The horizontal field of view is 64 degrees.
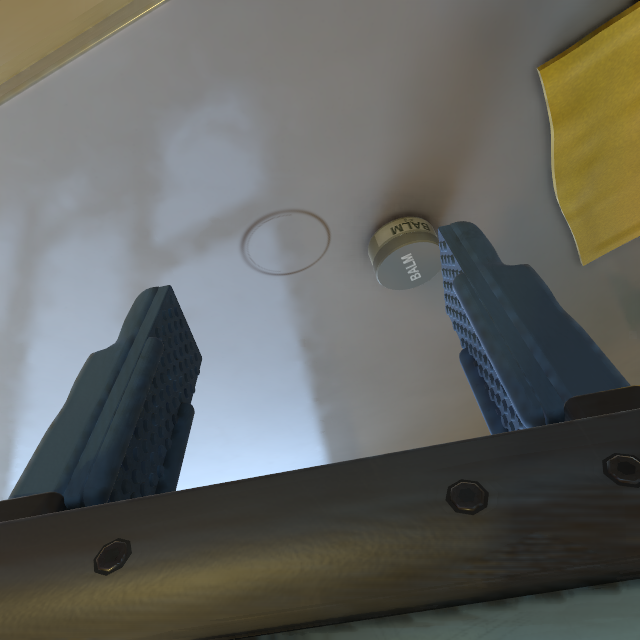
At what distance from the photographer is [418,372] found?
2.047 feet

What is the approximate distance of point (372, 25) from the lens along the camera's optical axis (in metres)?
0.282

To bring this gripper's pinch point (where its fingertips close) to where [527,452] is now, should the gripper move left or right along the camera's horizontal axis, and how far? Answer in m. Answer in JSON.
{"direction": "right", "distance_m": 0.028}

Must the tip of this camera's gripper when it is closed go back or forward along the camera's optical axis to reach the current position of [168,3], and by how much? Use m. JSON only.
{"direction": "forward", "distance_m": 0.099}

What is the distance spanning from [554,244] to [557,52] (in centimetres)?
19.7

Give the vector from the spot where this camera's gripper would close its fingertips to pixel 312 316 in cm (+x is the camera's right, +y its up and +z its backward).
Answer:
(-0.5, -0.4, -33.2)

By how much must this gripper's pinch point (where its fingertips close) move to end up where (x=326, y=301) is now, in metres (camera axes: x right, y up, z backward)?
(0.008, 0.010, -0.319)

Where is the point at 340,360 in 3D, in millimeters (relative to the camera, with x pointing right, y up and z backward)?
(22, -44, -562)

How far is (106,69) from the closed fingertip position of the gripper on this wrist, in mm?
204

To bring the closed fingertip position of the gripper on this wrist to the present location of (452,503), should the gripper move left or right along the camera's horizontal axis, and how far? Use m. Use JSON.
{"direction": "right", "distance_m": 0.018}

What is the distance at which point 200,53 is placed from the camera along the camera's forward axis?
0.275 metres

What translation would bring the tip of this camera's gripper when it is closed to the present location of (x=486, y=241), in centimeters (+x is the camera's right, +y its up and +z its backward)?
(4.4, 1.3, 2.4)

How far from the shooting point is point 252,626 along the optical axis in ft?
0.173

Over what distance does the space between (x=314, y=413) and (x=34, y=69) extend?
478 mm

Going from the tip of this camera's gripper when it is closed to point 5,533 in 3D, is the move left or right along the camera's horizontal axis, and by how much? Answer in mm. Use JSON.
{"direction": "left", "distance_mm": 40}

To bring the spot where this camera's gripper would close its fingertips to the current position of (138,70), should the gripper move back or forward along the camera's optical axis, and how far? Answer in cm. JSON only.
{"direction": "forward", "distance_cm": 12.2}

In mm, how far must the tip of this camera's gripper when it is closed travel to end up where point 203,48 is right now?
191

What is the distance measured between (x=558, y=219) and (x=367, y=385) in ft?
0.930

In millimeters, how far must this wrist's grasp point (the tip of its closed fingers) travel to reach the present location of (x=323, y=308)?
326

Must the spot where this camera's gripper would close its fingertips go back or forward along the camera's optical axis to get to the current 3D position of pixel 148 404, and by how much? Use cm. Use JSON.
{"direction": "back", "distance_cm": 3.6}
